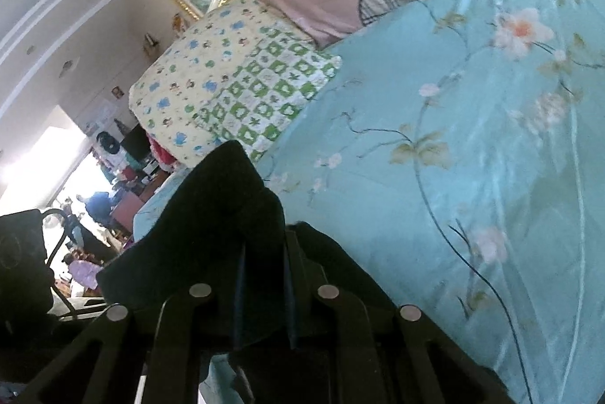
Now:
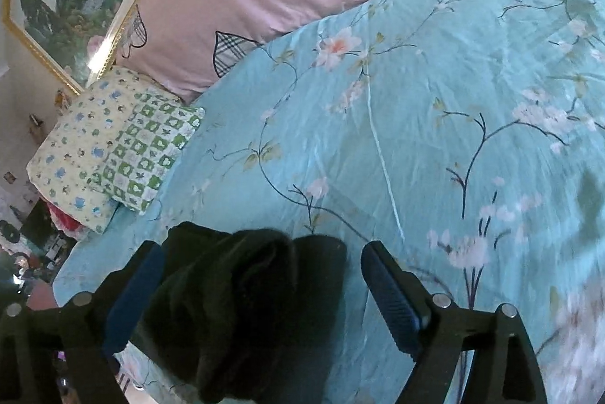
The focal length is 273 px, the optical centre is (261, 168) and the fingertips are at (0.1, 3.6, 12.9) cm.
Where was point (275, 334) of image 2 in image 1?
out of view
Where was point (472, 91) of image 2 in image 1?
out of view
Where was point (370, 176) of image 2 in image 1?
[564, 274]
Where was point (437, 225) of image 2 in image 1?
out of view
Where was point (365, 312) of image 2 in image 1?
out of view
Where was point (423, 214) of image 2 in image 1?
out of view
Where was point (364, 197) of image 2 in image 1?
[548, 307]
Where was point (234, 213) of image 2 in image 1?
[367, 223]
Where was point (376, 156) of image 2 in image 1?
[577, 243]
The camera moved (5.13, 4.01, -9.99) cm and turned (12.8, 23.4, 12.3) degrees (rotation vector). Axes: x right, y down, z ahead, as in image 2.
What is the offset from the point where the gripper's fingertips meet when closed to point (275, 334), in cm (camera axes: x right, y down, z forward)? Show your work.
Same point in image 1: out of view, so can't triangulate
Estimated depth ≈ 13.1 cm
Right of the camera ≈ 0.7 cm
Down from the camera ≈ 9.2 cm
Offset = (right, down, depth) - fingertips = (0.7, 9.2, 13.1) - (0.1, 3.6, 12.9) = (0.6, 5.6, 0.2) cm
Would the fingertips close on that exact spot? no
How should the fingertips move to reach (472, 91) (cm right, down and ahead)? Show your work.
Same point in image 1: out of view, so can't triangulate
Estimated depth ≈ 17.5 cm
Right of the camera ≈ 18.0 cm
Down from the camera ≈ -6.6 cm
Offset = (right, down, depth) - fingertips = (18.0, -6.6, 17.5) - (0.1, 3.6, 12.9) = (17.9, -10.2, 4.6) cm
Would the fingertips close on that exact spot? no
